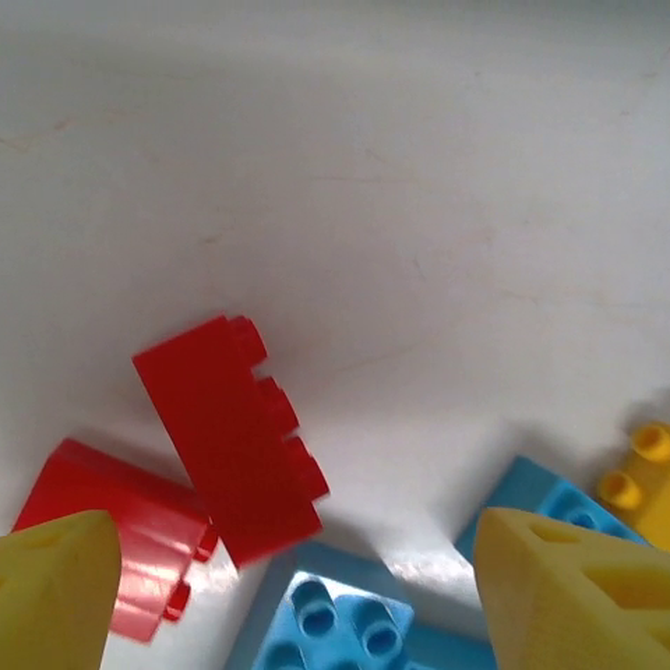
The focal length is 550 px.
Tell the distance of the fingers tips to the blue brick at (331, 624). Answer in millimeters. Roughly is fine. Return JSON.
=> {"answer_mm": 41}
